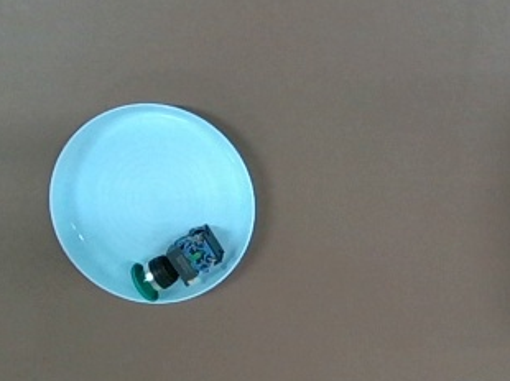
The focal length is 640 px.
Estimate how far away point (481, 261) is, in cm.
58.7
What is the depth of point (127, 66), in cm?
56.3
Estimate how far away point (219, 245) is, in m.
0.58
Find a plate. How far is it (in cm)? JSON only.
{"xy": [147, 174], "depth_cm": 57.6}
